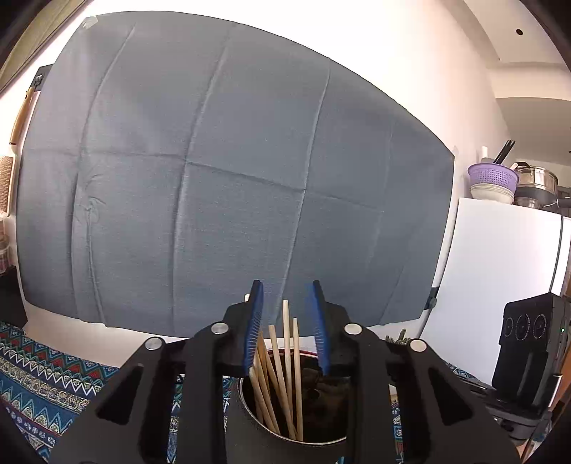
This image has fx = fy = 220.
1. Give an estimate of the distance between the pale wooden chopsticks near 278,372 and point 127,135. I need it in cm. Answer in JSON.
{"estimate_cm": 37.1}
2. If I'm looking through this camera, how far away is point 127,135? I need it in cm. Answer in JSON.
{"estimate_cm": 25.3}
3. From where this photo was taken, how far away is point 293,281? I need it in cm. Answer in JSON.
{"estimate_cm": 41.3}
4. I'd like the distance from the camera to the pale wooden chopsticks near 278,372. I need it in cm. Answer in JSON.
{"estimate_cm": 15.2}
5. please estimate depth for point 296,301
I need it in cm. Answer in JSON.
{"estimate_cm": 42.5}
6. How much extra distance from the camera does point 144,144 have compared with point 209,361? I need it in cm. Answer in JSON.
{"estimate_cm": 20.8}
